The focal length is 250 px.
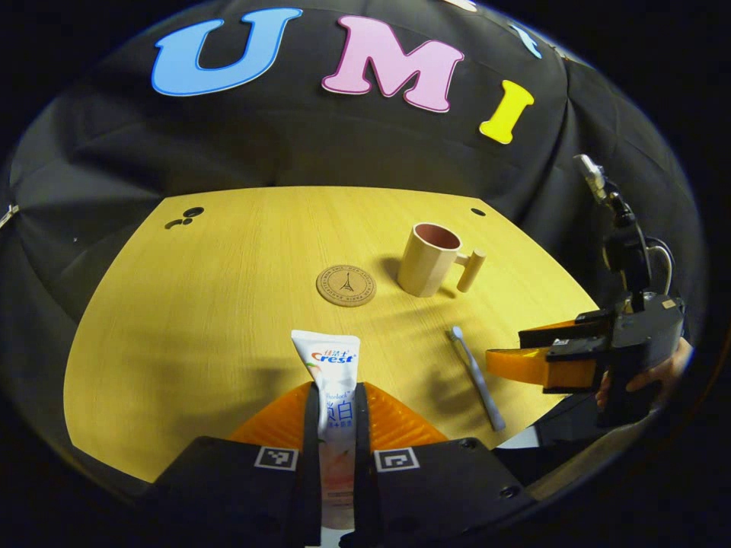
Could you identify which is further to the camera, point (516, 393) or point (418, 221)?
point (418, 221)

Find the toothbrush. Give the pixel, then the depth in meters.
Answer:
(477, 377), 0.269 meters

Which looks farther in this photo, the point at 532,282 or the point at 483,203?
the point at 483,203

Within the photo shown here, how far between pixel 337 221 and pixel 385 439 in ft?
1.589

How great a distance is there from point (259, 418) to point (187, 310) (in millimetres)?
259

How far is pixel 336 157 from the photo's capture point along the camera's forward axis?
0.573 meters

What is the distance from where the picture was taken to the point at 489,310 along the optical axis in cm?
38.2

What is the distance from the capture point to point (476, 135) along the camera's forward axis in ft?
1.906

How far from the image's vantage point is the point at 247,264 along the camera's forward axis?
0.354 metres

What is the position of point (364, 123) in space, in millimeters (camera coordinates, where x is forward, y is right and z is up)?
(502, 8, 426)

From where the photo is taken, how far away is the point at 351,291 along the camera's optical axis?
351mm

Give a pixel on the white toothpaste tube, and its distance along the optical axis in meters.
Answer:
(333, 373), 0.129 meters

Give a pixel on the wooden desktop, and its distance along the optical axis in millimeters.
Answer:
(219, 305), 281 millimeters

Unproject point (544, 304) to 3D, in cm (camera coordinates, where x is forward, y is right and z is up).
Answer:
(42.7, 39.5, -7.0)

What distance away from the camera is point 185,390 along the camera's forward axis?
0.179 meters

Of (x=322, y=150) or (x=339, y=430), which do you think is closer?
(x=339, y=430)

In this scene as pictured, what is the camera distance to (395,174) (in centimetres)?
66.3

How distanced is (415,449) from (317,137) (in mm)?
645

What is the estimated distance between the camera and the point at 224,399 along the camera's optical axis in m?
0.188

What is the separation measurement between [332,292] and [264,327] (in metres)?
0.112
